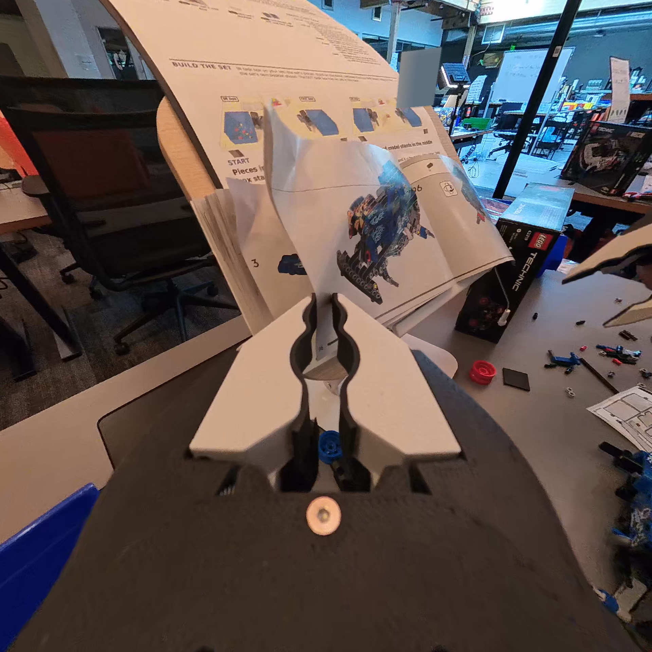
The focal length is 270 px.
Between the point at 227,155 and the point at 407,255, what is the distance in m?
0.146

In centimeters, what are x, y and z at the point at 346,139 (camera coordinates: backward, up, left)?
(-25.0, 17.0, -1.9)

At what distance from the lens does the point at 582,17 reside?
4.323 m

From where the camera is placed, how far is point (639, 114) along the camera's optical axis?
187.7cm

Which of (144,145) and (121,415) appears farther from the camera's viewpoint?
(144,145)

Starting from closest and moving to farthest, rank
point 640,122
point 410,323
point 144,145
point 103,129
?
point 410,323, point 103,129, point 144,145, point 640,122

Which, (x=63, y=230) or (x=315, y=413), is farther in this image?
(x=63, y=230)

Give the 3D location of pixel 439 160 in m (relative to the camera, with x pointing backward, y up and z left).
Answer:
(-0.267, 0.161, -0.111)

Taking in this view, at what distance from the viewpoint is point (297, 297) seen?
180 millimetres

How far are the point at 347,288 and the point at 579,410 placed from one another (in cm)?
40.1

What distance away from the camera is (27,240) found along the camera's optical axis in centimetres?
234.3

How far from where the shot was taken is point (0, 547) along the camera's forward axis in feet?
0.547

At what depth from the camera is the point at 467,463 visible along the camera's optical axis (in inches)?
2.42

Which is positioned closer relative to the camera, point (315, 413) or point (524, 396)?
point (315, 413)

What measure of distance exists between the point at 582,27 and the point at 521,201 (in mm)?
7069

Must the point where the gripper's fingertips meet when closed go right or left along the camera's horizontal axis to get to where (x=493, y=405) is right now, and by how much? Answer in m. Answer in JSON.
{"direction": "right", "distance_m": 0.224}

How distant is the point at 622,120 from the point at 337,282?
2492 mm

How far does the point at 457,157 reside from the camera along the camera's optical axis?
348 mm

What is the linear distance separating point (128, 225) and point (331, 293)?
1212 millimetres

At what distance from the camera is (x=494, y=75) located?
4.559 m

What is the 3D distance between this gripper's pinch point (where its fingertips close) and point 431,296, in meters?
0.111

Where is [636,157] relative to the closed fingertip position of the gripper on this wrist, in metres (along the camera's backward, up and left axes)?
(-1.042, 0.722, -1.355)

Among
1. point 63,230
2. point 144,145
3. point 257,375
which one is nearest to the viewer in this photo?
point 257,375

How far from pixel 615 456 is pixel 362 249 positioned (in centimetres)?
38.3

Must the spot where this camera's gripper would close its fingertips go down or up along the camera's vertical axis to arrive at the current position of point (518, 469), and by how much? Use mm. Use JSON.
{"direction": "down", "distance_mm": 47}

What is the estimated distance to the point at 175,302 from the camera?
1435mm

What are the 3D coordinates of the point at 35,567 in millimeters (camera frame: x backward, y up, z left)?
(-184, -162, 195)
